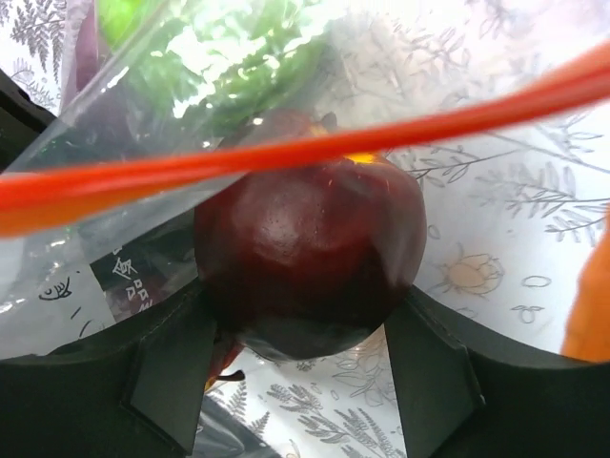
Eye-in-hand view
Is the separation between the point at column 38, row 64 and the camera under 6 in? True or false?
False
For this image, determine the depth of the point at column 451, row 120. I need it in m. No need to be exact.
About 0.13 m
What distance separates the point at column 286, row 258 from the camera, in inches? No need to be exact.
About 4 in
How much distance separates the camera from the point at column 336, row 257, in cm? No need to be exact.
About 9 cm
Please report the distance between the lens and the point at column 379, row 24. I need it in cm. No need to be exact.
About 14 cm
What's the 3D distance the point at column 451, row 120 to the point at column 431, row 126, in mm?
About 7 mm
